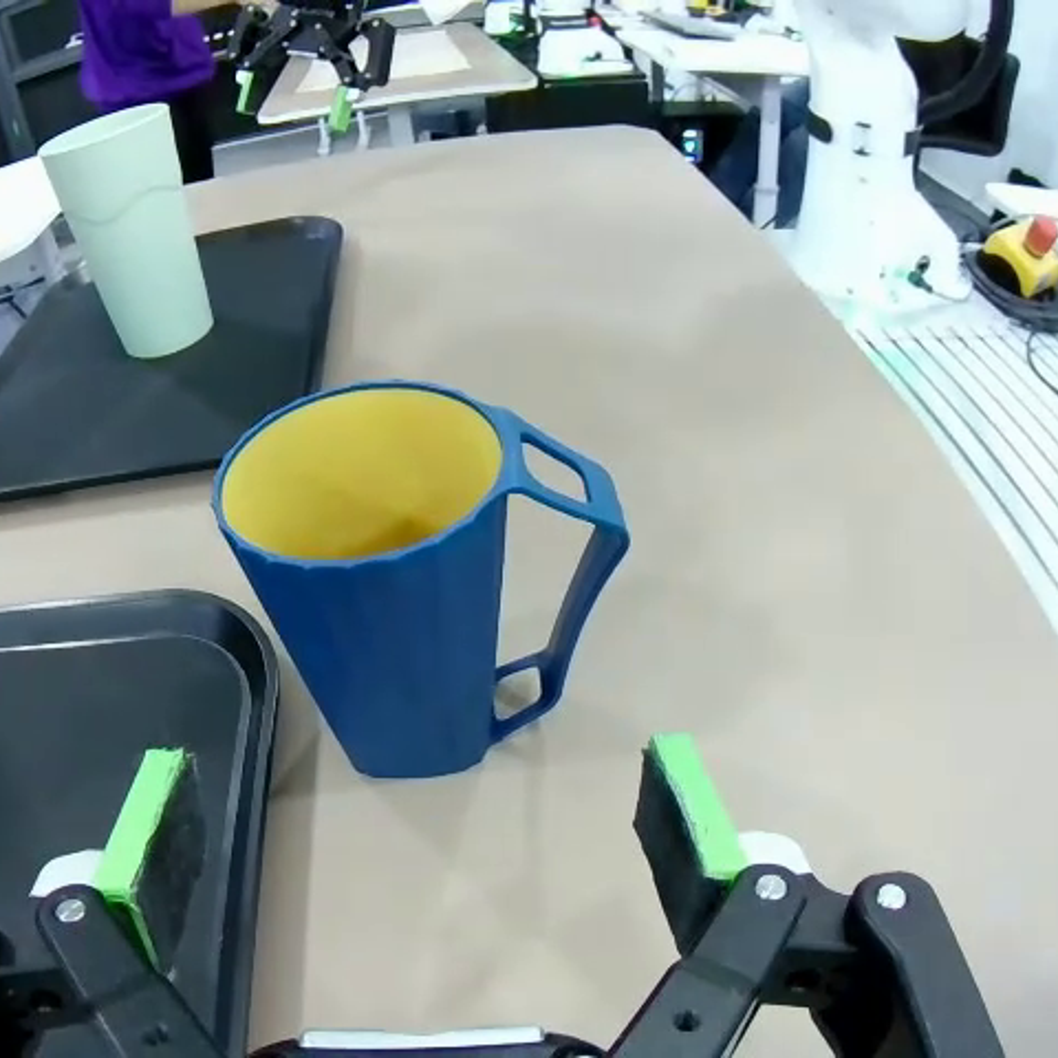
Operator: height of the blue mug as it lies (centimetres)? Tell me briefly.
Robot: The blue mug rises 11.6 cm from the table.
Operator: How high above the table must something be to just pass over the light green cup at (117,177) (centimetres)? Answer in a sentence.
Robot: Measured up from the table, the highest point of the light green cup at (117,177) is at 15.7 cm.
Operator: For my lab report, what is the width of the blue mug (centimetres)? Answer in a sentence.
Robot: The span of the blue mug from edge to edge is 9.9 cm.
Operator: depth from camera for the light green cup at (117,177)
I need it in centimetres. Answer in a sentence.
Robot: The distance from the camera to the light green cup at (117,177) is 41.5 cm.
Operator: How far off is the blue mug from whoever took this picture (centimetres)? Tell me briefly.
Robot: The depth of the blue mug is 25.7 cm.
